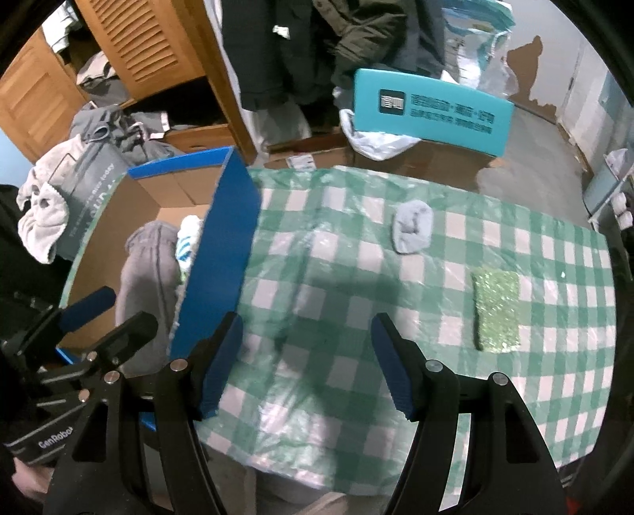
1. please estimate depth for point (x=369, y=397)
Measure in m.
About 0.223 metres.
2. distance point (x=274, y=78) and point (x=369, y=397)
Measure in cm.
About 61.9 centimetres.
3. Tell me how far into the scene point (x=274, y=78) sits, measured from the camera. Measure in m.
About 0.450 metres.
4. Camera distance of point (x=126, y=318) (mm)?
About 230 millimetres.
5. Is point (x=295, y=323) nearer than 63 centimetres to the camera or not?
Yes.
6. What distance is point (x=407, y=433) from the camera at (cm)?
About 19.4 centimetres.
